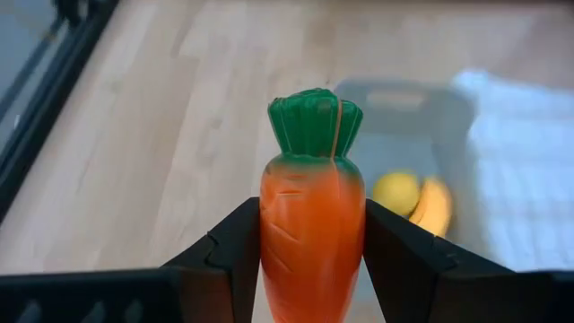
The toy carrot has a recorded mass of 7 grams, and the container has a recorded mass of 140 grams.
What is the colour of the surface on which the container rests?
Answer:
The surface is a light wooden brown.
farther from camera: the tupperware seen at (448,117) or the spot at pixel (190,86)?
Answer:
the spot at pixel (190,86)
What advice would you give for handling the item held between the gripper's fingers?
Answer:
Grip it gently but securely.
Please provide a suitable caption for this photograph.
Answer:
A robotic gripper holds a toy carrot above a wooden surface, with a container of yellow items behind it.
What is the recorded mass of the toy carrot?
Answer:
7 grams
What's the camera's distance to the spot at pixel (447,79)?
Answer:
0.386 metres
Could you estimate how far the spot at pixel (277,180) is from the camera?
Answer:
0.093 metres
